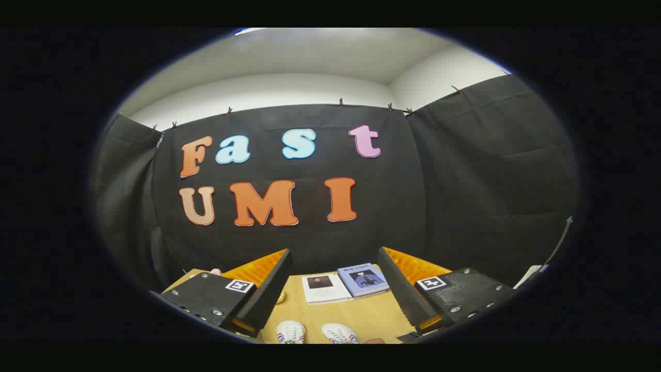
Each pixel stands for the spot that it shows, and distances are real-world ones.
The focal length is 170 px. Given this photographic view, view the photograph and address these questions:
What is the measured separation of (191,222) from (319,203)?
80.3cm

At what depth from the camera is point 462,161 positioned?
2.398ft

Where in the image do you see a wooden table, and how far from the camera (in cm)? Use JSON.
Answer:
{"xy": [372, 315], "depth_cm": 45.0}

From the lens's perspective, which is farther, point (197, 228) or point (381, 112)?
point (381, 112)

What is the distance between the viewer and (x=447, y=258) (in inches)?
30.89

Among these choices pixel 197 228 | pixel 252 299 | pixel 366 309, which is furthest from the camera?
pixel 197 228

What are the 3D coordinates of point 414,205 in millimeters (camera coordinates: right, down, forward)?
(508, 92, 993)

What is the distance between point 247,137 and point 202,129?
0.354 meters

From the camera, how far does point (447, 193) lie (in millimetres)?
833

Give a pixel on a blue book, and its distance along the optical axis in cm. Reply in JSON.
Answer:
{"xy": [363, 278], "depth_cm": 66.9}

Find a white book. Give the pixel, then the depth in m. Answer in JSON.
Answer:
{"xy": [325, 288], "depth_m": 0.677}

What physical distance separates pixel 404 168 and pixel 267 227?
0.892 meters

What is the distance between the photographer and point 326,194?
2.951ft

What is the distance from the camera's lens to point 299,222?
866 mm

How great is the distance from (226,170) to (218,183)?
0.312 feet

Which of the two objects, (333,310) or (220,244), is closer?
(333,310)

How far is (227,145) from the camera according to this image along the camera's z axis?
784 millimetres

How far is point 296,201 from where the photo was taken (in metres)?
0.863

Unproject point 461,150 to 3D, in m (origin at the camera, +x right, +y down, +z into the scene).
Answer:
(0.713, -0.276, 0.726)

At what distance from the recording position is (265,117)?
0.831 m
